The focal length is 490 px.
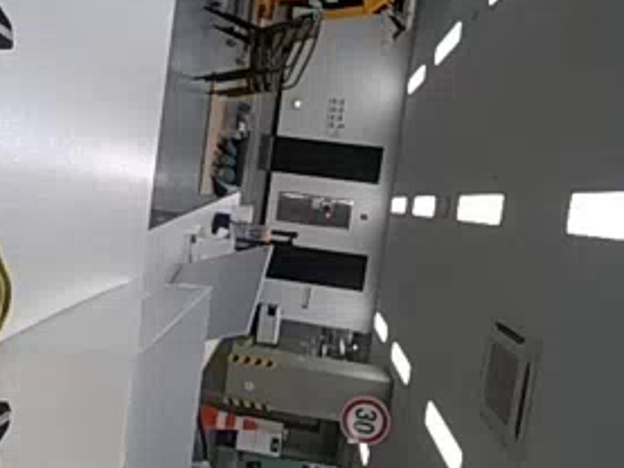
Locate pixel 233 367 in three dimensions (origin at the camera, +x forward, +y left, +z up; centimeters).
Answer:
(824.8, 136.1, -228.6)

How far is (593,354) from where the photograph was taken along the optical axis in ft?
10.024

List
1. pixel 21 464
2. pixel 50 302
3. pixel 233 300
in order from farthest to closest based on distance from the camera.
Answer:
pixel 233 300
pixel 50 302
pixel 21 464

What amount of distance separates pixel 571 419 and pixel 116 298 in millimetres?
3418

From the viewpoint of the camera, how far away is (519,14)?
5078mm

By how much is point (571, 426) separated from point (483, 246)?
7.326ft

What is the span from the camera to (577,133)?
3.645 m

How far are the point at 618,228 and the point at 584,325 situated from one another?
25.08 inches

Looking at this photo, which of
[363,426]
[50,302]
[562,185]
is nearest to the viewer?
[50,302]

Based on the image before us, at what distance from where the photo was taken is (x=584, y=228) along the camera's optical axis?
3.289m

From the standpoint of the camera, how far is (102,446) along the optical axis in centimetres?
28.7

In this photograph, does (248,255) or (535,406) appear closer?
(248,255)

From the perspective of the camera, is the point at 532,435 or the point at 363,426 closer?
the point at 532,435

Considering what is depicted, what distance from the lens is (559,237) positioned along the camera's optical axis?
3.642 m

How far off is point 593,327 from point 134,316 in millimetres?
3270

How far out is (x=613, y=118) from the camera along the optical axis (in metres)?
3.233

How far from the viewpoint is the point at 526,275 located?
13.479 ft

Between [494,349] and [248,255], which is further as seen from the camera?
[494,349]

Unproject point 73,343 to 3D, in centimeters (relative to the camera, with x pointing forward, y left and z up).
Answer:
(30.2, 15.6, -7.2)

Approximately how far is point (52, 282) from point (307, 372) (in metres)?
8.284

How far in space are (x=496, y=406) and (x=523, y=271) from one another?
44.33 inches

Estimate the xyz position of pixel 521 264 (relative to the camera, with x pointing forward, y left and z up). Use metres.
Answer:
(4.202, -1.672, -0.243)

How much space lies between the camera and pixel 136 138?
0.500 meters
